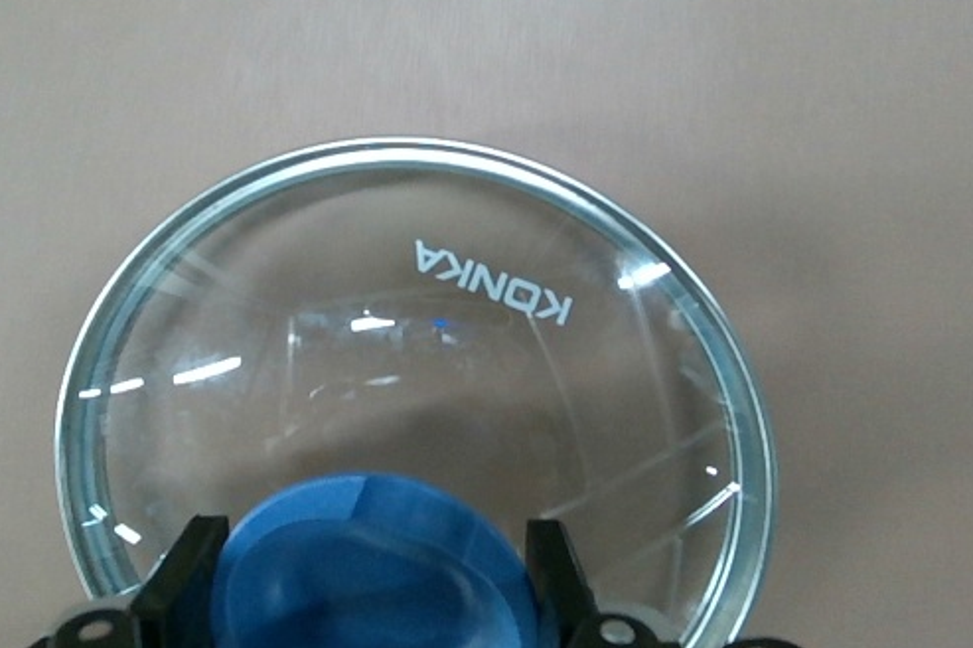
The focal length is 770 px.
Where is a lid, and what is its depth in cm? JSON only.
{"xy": [439, 313], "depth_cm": 17.7}
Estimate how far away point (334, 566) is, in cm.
12.7
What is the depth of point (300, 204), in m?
0.176
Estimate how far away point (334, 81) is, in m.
0.188
